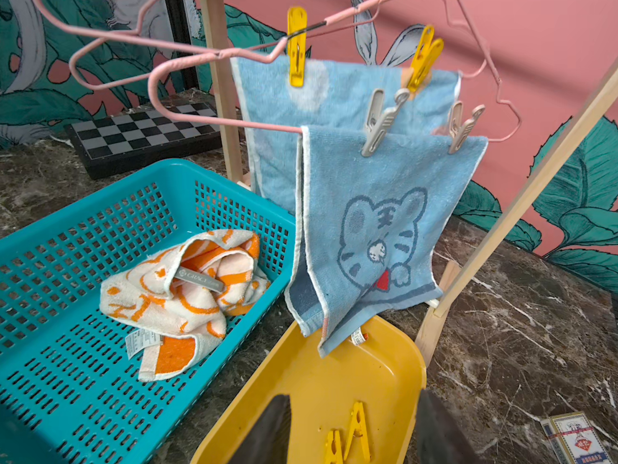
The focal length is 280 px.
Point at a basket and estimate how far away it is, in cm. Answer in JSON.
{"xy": [59, 423], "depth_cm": 28.1}
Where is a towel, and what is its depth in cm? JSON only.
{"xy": [145, 299], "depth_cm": 34.8}
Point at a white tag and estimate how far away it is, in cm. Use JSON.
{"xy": [142, 337], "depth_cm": 33.4}
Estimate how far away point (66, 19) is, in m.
0.538
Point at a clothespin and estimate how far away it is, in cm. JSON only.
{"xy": [296, 16], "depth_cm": 24.5}
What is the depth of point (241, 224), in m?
0.411
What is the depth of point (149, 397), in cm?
30.7
